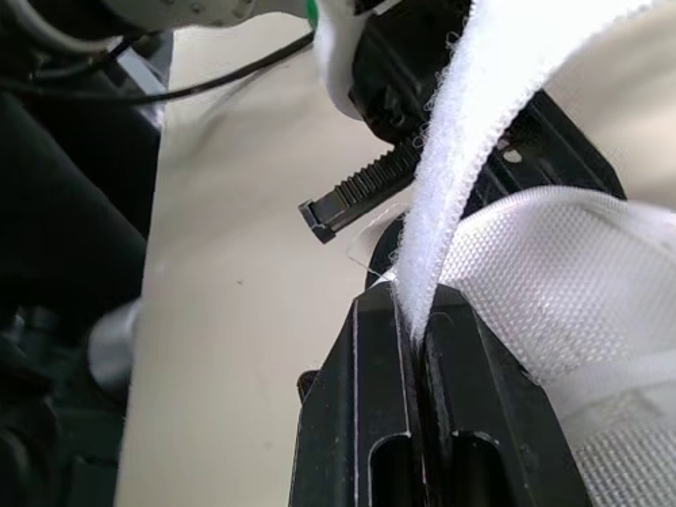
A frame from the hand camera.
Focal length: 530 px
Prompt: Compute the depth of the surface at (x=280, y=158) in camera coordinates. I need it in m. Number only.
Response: 0.273

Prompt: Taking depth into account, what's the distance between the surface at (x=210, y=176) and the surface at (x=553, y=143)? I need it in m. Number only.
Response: 0.200

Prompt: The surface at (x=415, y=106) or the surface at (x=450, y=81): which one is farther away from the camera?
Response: surface at (x=415, y=106)

